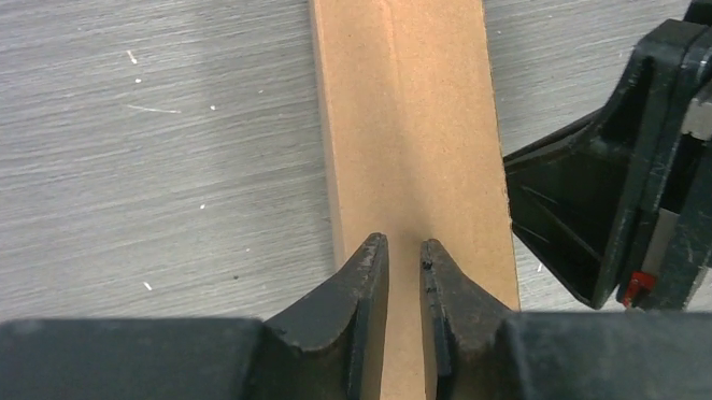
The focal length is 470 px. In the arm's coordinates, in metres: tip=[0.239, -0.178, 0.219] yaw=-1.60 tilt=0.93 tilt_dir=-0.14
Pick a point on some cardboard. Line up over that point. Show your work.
Cardboard: pixel (401, 57)
Where the gripper would land: (400, 246)
Gap right in the image ≈ 0.001 m
Gap up in the image ≈ 0.065 m
Image right, in the arm's axes = (cos(yaw), sin(yaw)) = (cos(-1.60), sin(-1.60)) = (-0.029, -1.000)
Image up, in the arm's axes = (-sin(yaw), cos(yaw)) = (1.000, -0.029)
Move = gap right · image right + gap up · image up = 0.001 · (-0.029, -1.000) + 0.065 · (1.000, -0.029) = (0.065, -0.003) m
Goal = tip + move = (0.239, -0.178) + (0.065, -0.003) = (0.304, -0.181) m
Distance to move = √(0.065² + (-0.003)²) = 0.065 m
Lined up before the move (within 0.02 m)? 0.065 ≥ 0.02, so no
